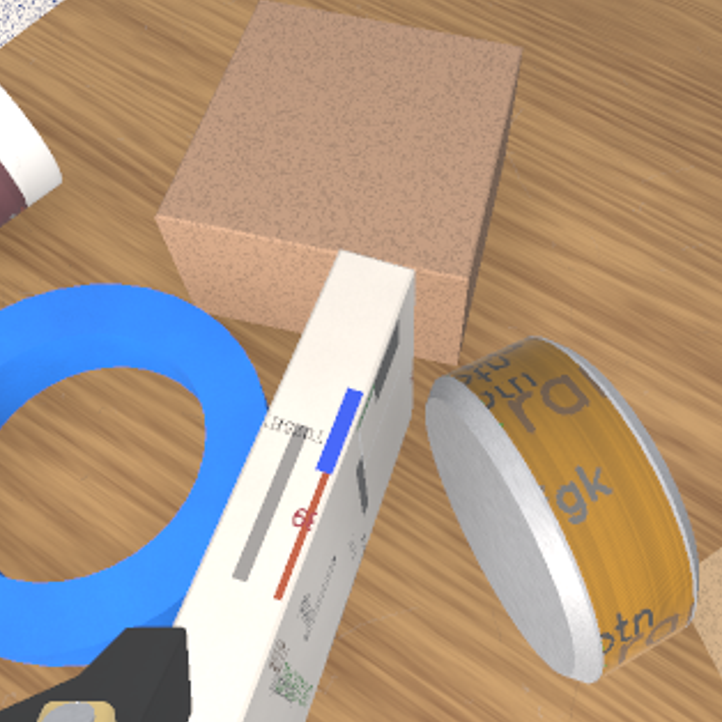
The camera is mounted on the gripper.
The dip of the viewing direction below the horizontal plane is 64°.
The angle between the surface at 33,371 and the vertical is 0°.
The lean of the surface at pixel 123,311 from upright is 90°.
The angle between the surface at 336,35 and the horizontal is 0°.
